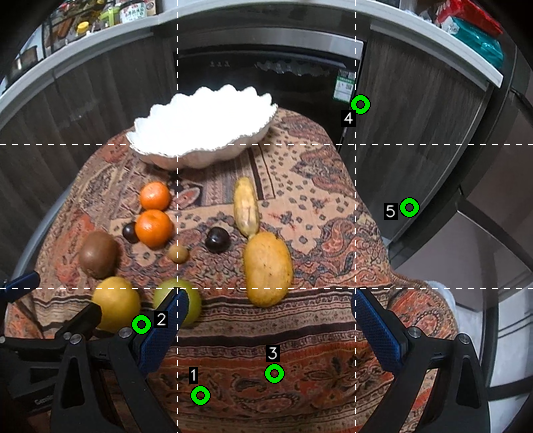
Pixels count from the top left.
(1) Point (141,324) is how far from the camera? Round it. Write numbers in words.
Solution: seven centimetres
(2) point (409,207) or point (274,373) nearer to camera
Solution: point (274,373)
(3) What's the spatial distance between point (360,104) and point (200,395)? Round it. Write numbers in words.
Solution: sixty-two centimetres
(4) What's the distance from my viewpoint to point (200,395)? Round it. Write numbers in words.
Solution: fourteen centimetres
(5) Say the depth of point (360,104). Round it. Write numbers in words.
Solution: forty-one centimetres
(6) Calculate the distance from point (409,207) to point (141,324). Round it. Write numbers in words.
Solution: seventy-four centimetres
